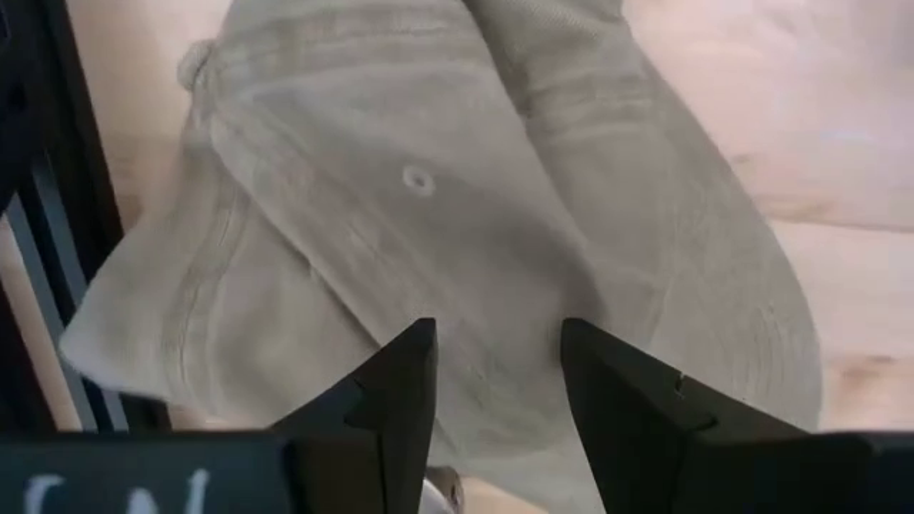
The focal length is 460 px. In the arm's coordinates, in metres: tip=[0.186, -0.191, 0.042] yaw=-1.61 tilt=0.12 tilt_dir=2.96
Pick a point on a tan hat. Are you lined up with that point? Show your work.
Tan hat: at (427, 214)
Where the gripper would land: (500, 308)
Error right in the image ≈ -0.019 m
Error up in the image ≈ 0.023 m
Image right, in the arm's axes = (cos(yaw), sin(yaw)) = (cos(-1.61), sin(-1.61)) = (-0.039, -0.999)
Image up, in the arm's axes = (-sin(yaw), cos(yaw)) = (0.999, -0.039)
Move = error right × image right + error up × image up = -0.019 × (-0.039, -0.999) + 0.023 × (0.999, -0.039) = (0.024, 0.018) m
Goal = tip + move = (0.186, -0.191) + (0.024, 0.018) = (0.210, -0.173) m
Distance to move = √(0.024² + 0.018²) = 0.030 m
Lined up (within 0.02 m)? 0.030 ≥ 0.02, so no
